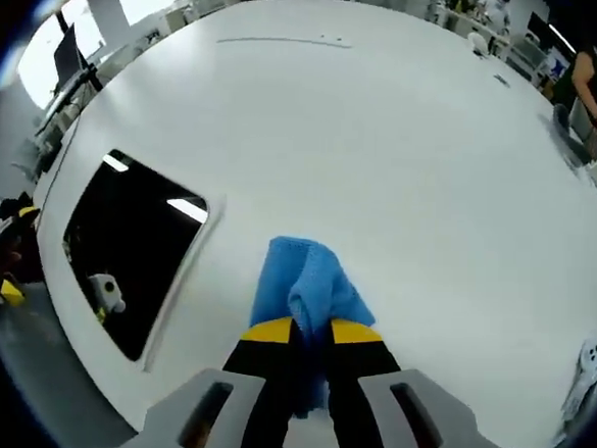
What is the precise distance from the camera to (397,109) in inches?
7.63

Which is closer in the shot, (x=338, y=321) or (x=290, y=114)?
(x=338, y=321)

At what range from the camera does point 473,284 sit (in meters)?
0.13

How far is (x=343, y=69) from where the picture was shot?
22.7cm

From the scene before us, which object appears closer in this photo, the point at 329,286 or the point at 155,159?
the point at 329,286

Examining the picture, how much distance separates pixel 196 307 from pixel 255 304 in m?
0.05

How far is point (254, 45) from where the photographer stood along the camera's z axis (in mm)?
279

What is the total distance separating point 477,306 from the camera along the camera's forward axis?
0.390 feet

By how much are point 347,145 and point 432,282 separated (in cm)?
13.1

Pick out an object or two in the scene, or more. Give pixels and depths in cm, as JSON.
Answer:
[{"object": "blue cleaning cloth", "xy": [308, 285], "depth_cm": 10.2}]

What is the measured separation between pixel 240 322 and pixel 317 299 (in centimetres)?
6.4

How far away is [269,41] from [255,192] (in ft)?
1.07

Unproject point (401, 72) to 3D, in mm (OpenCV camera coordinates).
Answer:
(147, -217, 227)

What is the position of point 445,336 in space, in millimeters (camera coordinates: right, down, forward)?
(107, 83, 115)

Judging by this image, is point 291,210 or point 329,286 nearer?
point 329,286

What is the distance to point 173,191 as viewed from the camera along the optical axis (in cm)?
16.5

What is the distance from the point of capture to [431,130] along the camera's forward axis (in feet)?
0.60

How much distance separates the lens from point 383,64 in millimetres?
235
